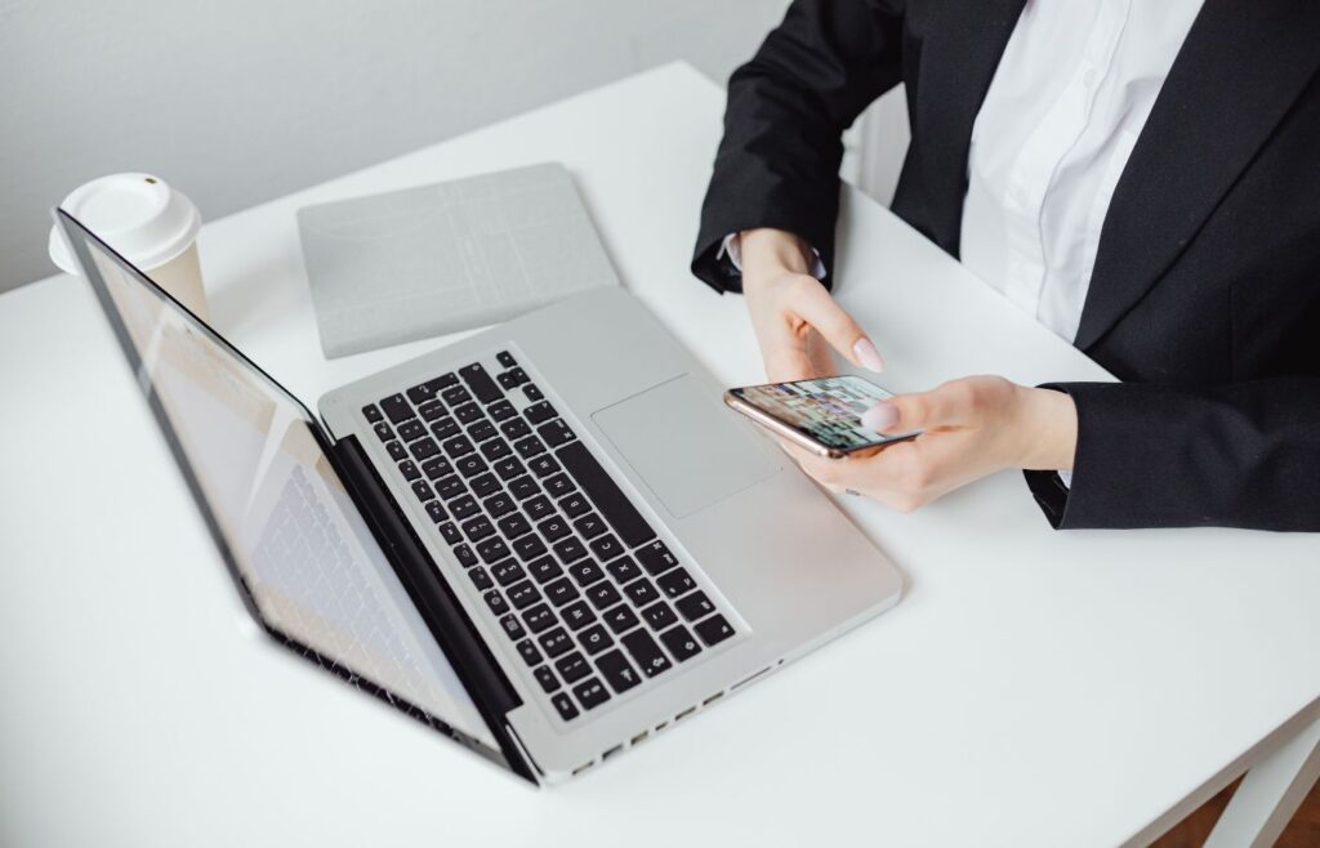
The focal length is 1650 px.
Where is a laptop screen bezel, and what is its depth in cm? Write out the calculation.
Pixel: (210, 516)
Edge pixels: (52, 212), (518, 773)
Size in pixels = √((518 - 52)² + (773 - 212)²) = 729 px
Physical size ≈ 36.4 cm
Distance from the camera = focal length × physical size / size in pixels = 1650 × 36.4 / 729 = 82.4 cm
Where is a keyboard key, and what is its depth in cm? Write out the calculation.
Pixel: (605, 495)
Edge pixels: (565, 445), (645, 541)
Size in pixels = √((645 - 565)² + (541 - 445)²) = 125 px
Physical size ≈ 7.1 cm
Distance from the camera = focal length × physical size / size in pixels = 1650 × 7.1 / 125 = 93.7 cm
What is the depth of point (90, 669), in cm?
90.0
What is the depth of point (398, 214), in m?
1.16
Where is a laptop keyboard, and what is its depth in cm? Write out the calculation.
Pixel: (547, 535)
Edge pixels: (420, 385), (660, 675)
Size in pixels = √((660 - 420)² + (675 - 385)²) = 376 px
Physical size ≈ 20.9 cm
Distance from the camera = focal length × physical size / size in pixels = 1650 × 20.9 / 376 = 91.7 cm
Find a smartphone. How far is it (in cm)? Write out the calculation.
Pixel: (816, 413)
Edge pixels: (725, 398), (918, 434)
Size in pixels = √((918 - 725)² + (434 - 398)²) = 196 px
Physical size ≈ 10.4 cm
Distance from the camera = focal length × physical size / size in pixels = 1650 × 10.4 / 196 = 87.6 cm
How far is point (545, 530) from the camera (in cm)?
91.8
